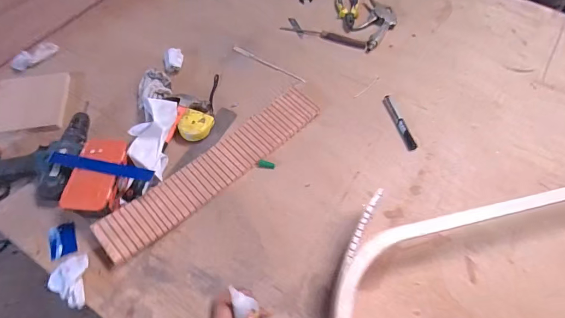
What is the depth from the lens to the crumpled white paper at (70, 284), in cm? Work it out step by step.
Edge pixels: (75, 253), (75, 308)
Actual size across the view ≈ 9.5 cm
Size in the image = 308 − 253 = 55 px
Focal length ≈ 350 px
Distance = focal length × actual size / size in the image = 350 × 9.5 / 55 = 60.5 cm
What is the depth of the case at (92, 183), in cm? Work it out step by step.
Edge pixels: (106, 139), (84, 211)
Actual size across the view ≈ 14.4 cm
Size in the image = √((106 − 84)² + (211 − 139)²) = 75 px
Distance = focal length × actual size / size in the image = 350 × 14.4 / 75 = 67.2 cm
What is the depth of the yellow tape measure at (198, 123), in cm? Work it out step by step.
Edge pixels: (179, 119), (209, 132)
Actual size across the view ≈ 7.1 cm
Size in the image = √((209 − 179)² + (132 − 119)²) = 33 px
Distance = focal length × actual size / size in the image = 350 × 7.1 / 33 = 75.3 cm
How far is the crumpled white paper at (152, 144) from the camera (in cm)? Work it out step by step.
Edge pixels: (175, 102), (160, 180)
Actual size across the view ≈ 16.7 cm
Size in the image = √((175 − 160)² + (180 − 102)²) = 79 px
Distance = focal length × actual size / size in the image = 350 × 16.7 / 79 = 74.0 cm
